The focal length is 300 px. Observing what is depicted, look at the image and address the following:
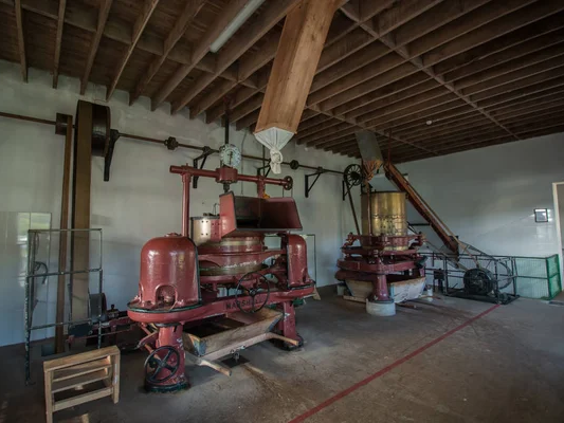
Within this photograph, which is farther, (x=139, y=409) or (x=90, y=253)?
(x=90, y=253)

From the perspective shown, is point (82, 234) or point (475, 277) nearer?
point (82, 234)

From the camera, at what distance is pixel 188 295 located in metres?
2.96

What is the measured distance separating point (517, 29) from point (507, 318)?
4326 mm

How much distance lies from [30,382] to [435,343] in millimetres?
4716

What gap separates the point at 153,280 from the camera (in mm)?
2887

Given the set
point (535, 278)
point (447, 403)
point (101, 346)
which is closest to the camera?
point (447, 403)

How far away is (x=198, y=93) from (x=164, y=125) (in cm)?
99

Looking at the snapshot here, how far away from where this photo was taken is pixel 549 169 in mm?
6851

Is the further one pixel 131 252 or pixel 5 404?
pixel 131 252

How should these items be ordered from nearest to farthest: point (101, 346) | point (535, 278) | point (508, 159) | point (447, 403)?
1. point (447, 403)
2. point (101, 346)
3. point (535, 278)
4. point (508, 159)

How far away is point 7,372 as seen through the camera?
3382 millimetres

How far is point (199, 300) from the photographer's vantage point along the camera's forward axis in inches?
119

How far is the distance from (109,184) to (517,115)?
7.75 m

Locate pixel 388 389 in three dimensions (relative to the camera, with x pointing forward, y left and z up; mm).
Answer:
(2815, -1024, -1703)

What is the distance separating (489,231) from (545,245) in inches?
46.4

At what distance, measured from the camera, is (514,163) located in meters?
7.37

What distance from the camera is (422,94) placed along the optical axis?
512 centimetres

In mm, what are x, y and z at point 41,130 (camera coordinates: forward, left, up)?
(4428, 3473, 1172)

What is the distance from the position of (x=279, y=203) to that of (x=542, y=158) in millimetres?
7064

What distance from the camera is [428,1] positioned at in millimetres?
2948

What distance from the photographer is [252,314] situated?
4.08 meters

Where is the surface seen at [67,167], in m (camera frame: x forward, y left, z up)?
(4.35, 3.06, 0.63)
